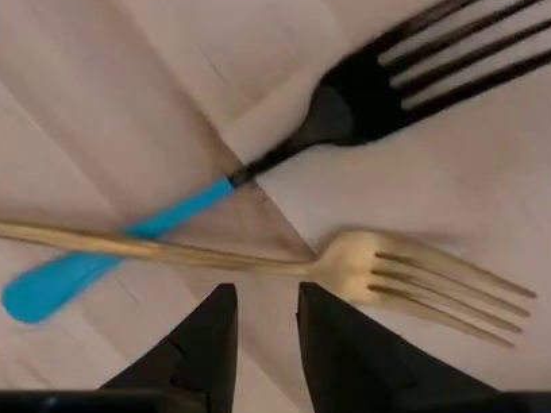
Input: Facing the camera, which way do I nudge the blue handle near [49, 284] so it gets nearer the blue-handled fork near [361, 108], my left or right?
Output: left
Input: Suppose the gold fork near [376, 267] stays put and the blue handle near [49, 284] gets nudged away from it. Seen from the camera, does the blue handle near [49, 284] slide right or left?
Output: left
